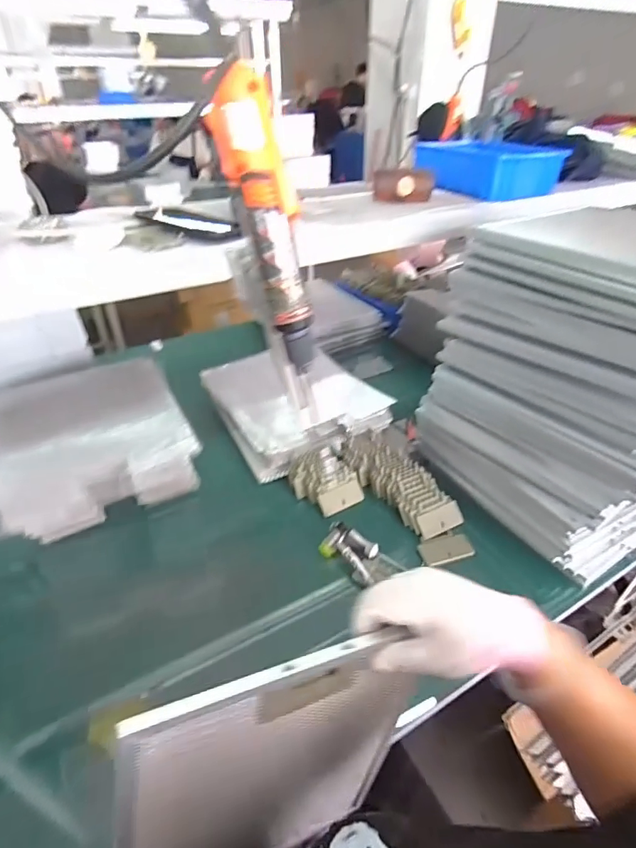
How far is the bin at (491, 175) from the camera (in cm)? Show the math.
Opposite edges: (413, 164), (562, 171)
Physical size ≈ 28.8 cm
Apparent size = √((562 − 413)² + (171 − 164)²) = 149 px
Focal length ≈ 460 px
Distance from the camera = focal length × physical size ÷ apparent size = 460 × 28.8 ÷ 149 = 88.9 cm
